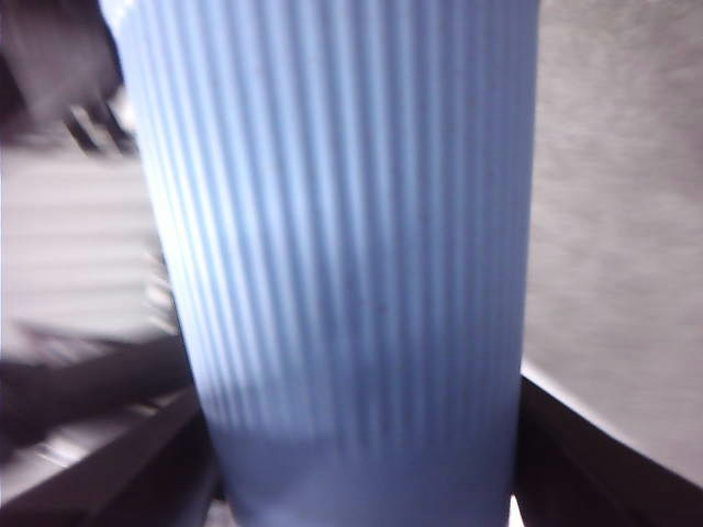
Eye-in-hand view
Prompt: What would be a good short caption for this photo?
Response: A close-up of a blue ribbed cup-like object against a blurred background.

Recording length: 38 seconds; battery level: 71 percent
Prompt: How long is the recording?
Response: The recording is 38 seconds long.

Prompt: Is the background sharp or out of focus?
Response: Out of focus

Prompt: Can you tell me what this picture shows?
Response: A light blue, ridged, cup-like object fills the middle of the view, with dark shapes around its lower end and a blurry grey and white background.

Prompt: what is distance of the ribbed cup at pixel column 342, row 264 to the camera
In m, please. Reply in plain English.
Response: Its depth is about 0.068 meters.

